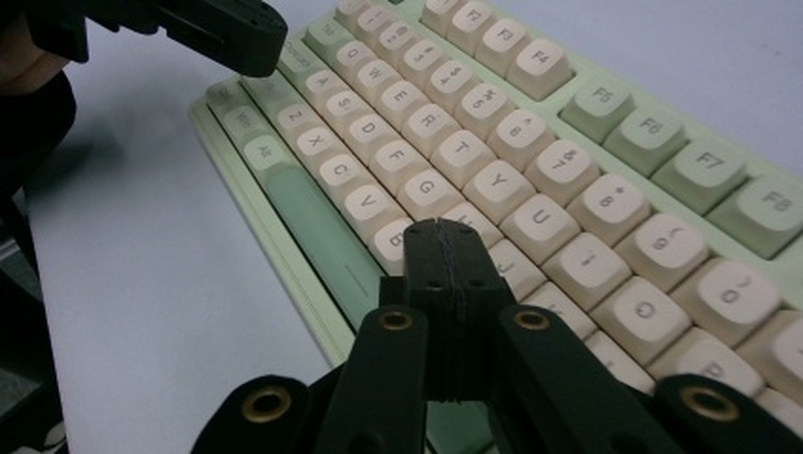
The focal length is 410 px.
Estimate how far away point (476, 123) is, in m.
0.15
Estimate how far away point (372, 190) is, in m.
0.14
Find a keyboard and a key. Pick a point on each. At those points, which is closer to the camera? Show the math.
Keyboard: at (427, 114), depth ≈ 15.6 cm
Key: at (642, 318), depth ≈ 10.7 cm
Compare the depths: 10.7 < 15.6
Answer: key
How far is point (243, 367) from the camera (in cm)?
15.0
